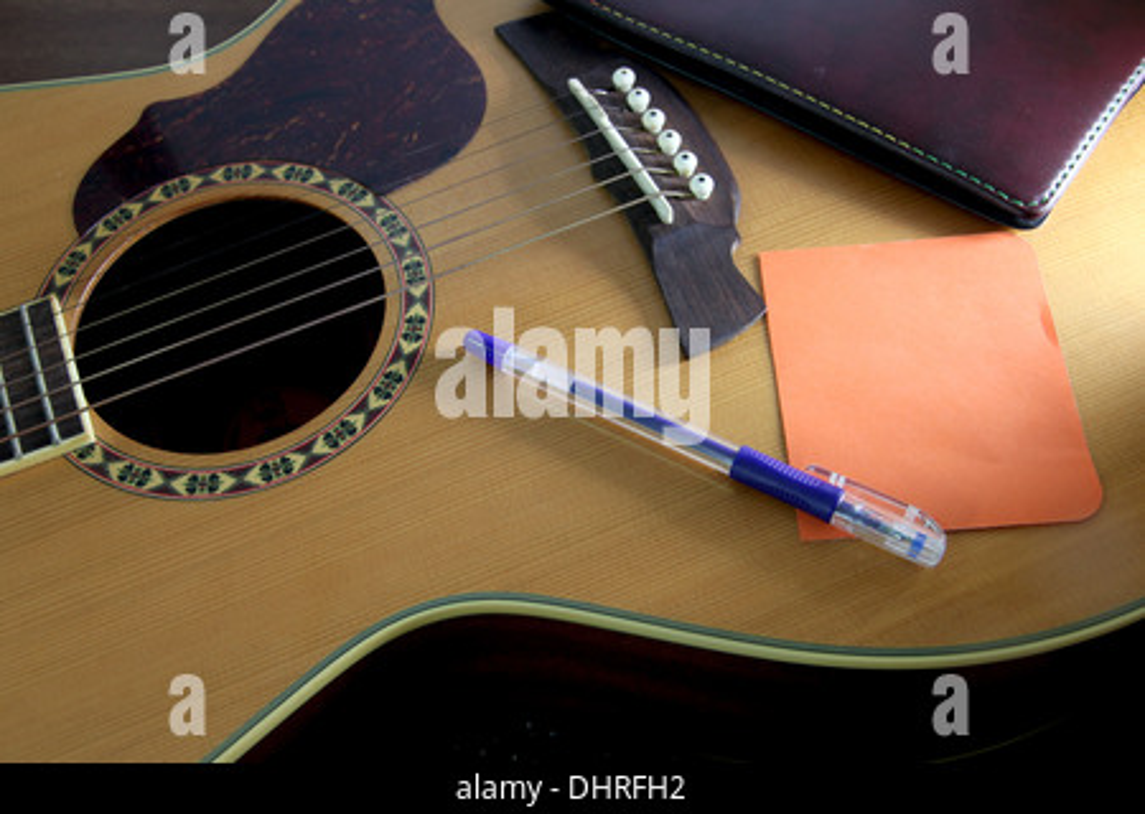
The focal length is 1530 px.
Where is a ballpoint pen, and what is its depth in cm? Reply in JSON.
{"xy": [736, 459], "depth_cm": 40.7}
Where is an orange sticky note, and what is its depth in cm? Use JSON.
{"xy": [929, 380], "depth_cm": 42.1}
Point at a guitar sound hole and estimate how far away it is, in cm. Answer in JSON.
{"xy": [230, 326], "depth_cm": 49.2}
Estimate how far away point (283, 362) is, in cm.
51.3
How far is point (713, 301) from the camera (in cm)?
43.5
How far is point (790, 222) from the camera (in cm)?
44.8
